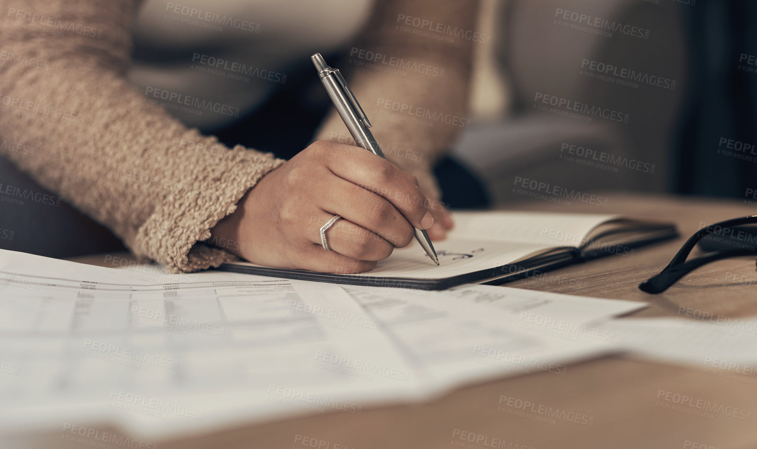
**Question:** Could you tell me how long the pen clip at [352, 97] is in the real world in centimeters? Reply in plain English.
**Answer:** Around 3.7cm, longest side.

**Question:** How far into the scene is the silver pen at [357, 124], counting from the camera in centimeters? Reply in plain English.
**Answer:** Maybe 29.6cm.

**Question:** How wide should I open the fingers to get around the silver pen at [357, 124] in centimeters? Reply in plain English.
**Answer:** Close to 1.0cm.

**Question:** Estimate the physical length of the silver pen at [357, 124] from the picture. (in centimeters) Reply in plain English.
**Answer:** around 12.8cm

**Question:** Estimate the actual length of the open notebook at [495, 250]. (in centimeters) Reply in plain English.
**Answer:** About 27.2cm, I think.

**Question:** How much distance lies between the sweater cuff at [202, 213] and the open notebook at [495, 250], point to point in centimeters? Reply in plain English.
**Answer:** I'd say 16.6cm.

